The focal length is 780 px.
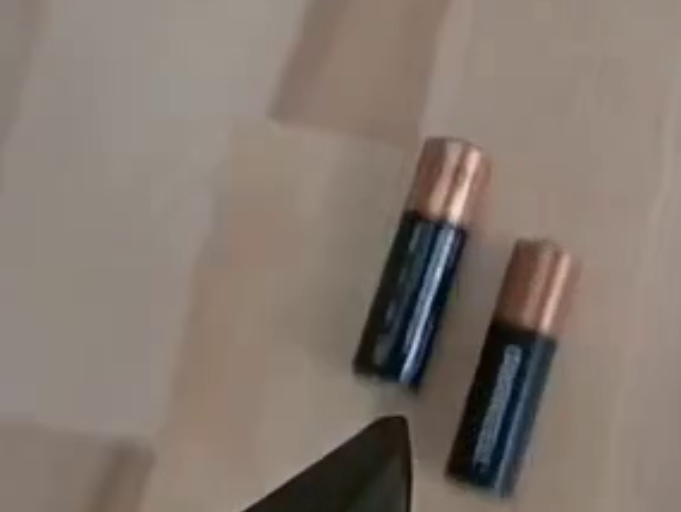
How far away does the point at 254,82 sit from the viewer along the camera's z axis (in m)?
0.172

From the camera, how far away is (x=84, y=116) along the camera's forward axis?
0.176m

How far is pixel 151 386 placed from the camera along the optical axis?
0.543 feet

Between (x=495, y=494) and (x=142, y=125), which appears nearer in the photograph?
(x=495, y=494)

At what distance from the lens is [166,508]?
0.529 feet

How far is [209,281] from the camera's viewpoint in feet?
0.547

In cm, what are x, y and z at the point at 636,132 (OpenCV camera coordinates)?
(6.2, -2.6, 15.6)

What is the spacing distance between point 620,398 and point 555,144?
54mm

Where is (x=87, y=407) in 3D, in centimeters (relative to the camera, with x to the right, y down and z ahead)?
(-4.9, 3.1, 16.7)

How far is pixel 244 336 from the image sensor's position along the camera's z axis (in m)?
0.164

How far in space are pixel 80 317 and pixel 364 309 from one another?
0.057 m

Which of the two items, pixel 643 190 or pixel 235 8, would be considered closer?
pixel 643 190

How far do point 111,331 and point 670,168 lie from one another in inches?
4.70

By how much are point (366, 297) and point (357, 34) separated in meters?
0.056

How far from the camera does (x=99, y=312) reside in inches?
6.67

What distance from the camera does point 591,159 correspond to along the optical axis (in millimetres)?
157

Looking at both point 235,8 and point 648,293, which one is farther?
point 235,8

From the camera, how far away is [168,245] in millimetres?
169

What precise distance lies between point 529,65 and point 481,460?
3.24 inches

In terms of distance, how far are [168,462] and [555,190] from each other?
0.314ft

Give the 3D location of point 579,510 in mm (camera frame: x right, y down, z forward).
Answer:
(47, 51, 147)
